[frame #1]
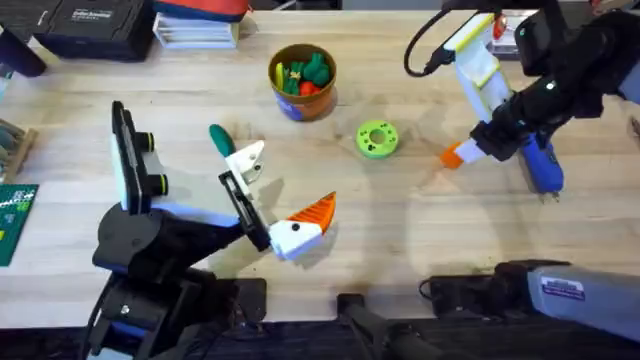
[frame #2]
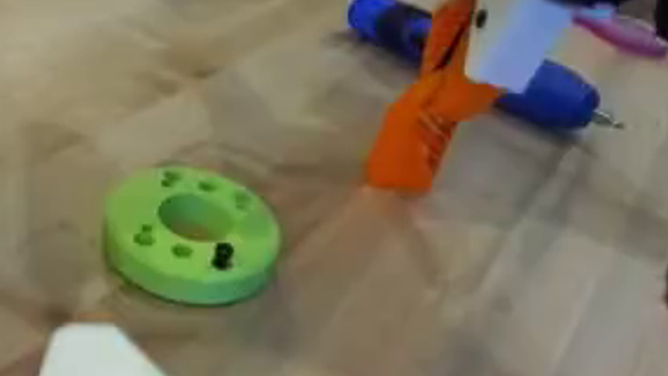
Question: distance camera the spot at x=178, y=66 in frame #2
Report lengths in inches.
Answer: 23.0 inches

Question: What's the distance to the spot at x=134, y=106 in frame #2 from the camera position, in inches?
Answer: 20.8 inches

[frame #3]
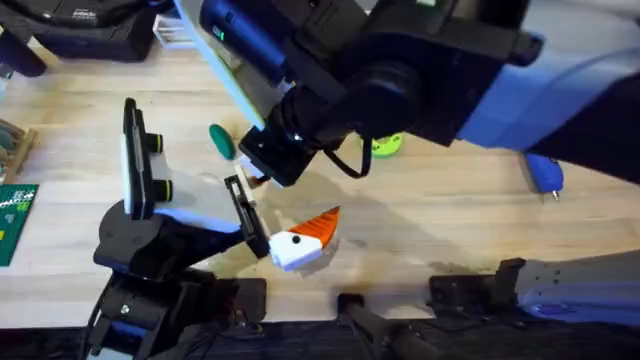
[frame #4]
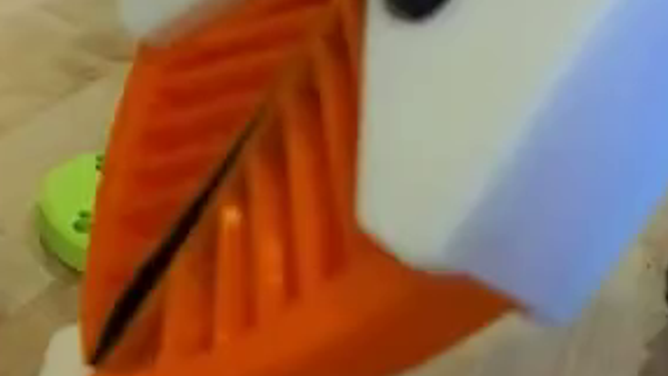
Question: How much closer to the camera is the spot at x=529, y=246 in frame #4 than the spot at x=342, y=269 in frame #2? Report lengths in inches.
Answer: 13.6 inches

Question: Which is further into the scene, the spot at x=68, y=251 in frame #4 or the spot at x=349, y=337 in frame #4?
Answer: the spot at x=68, y=251 in frame #4

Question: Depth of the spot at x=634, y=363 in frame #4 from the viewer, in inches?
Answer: 17.8 inches

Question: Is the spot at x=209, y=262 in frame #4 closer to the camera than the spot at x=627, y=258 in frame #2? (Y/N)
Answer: Y

